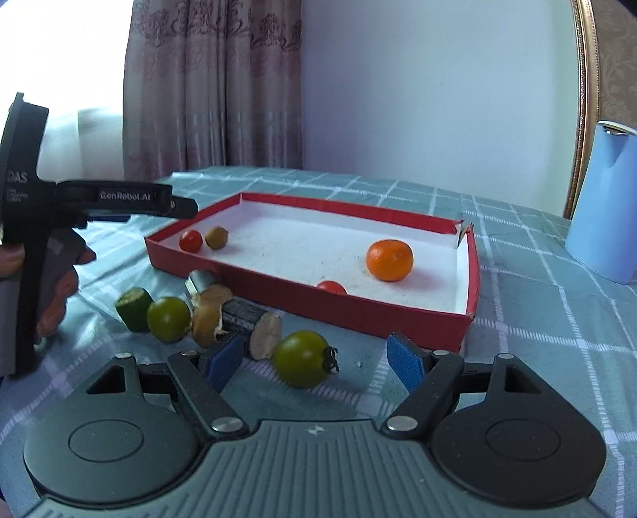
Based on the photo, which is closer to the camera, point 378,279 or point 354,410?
point 354,410

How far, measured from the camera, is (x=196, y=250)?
0.314m

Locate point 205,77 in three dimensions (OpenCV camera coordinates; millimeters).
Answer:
(-406, -691, 877)

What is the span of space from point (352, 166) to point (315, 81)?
1.523 feet

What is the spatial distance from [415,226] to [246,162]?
1.011 m

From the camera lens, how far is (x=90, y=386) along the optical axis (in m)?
0.060

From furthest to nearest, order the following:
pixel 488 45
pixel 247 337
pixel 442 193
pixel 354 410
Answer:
pixel 488 45, pixel 442 193, pixel 247 337, pixel 354 410

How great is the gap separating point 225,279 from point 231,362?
141 mm

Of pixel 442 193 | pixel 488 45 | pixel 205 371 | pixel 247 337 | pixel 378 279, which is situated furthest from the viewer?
pixel 488 45

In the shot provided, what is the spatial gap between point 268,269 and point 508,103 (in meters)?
1.052

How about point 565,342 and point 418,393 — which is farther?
point 565,342

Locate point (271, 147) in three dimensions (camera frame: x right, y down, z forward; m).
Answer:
(-0.212, -0.566, 1.334)

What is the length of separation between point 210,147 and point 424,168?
849mm

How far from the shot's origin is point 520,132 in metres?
0.793

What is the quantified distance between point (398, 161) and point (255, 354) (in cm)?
116.3

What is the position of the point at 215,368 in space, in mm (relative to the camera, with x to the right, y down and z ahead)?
(-35, 36, 95)

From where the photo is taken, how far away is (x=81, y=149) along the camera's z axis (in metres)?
0.759

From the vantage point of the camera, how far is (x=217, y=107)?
1012mm

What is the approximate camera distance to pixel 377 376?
7.02 inches

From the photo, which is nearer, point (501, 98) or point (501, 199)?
point (501, 98)

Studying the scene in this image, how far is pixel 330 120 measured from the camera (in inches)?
50.30

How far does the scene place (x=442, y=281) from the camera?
0.276m

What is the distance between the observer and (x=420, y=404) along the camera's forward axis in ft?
0.208
